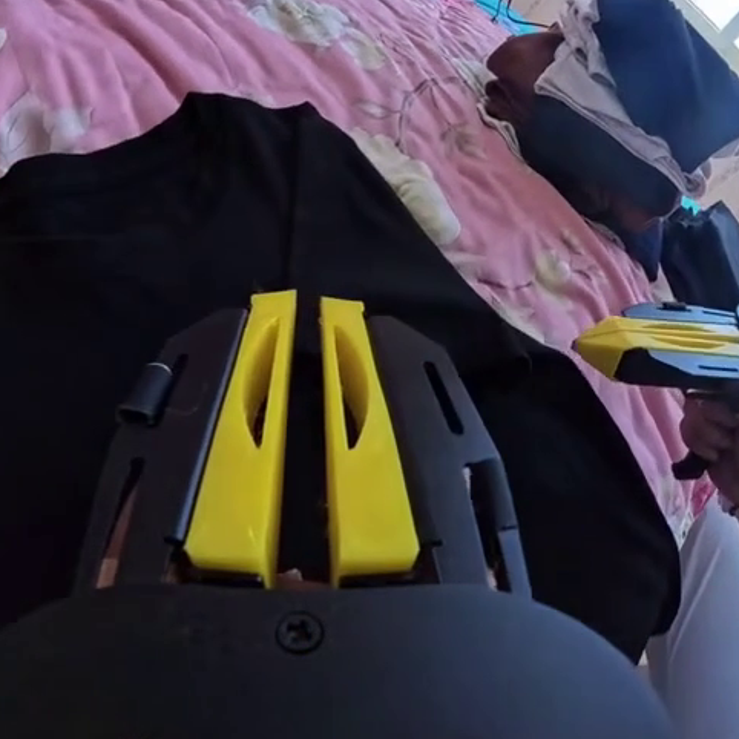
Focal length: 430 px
Operator: What's the extra depth of the spot at [535, 144] beyond the spot at [577, 325], in centimeters? Digits only.
Robot: 8.7
Operator: Does the camera see the spot at [462, 216] at a greater distance than the spot at [273, 126]? (Y/N)
Robot: Y.
Operator: How much extra distance from the camera does the spot at [538, 449] have compared with the spot at [419, 423], in centimeters? Digits only.
Robot: 18.0
Operator: I want to know how far the spot at [637, 224] is from the camera. (in centimeters) Digits only.
Robot: 43.2
Operator: Could you work out the distance between the spot at [637, 224] and the spot at [535, 144], in centimeters? Digits only.
Robot: 15.0
